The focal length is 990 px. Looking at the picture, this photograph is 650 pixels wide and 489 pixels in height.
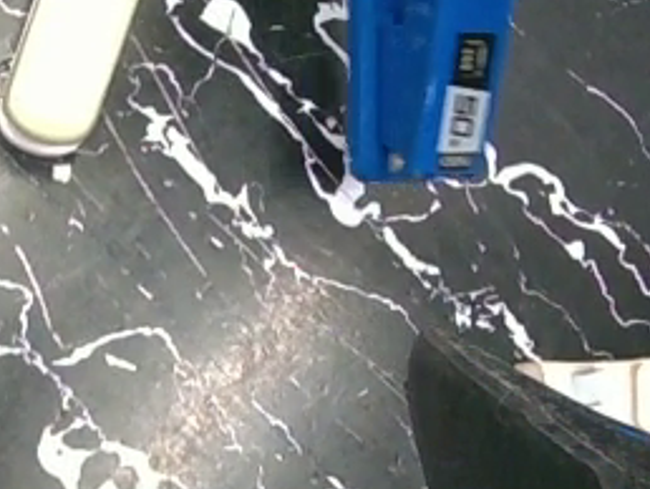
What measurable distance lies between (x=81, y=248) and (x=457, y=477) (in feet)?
0.68

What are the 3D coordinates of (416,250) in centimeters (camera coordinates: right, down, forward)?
(3.1, 0.2, 36.3)

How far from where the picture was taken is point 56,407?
307mm

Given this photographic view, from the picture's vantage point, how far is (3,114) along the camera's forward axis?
289 millimetres

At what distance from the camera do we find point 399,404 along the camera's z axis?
35.5 centimetres

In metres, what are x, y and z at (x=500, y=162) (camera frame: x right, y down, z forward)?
(0.062, -0.030, 0.381)

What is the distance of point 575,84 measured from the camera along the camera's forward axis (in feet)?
1.30

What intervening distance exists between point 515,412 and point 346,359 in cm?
23.6

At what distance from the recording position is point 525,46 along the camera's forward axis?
390 mm

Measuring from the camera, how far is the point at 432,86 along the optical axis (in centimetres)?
28.4

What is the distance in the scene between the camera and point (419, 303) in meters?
0.36

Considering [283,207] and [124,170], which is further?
[283,207]

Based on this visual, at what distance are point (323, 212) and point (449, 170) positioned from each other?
6.5cm

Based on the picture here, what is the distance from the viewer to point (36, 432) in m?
0.30

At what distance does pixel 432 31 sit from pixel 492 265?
11.9cm

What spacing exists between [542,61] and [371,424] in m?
0.15

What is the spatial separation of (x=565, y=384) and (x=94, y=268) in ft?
0.57

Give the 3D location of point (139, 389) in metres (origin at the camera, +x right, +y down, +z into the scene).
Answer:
(-0.060, 0.047, 0.318)

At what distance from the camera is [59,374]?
30.8 centimetres
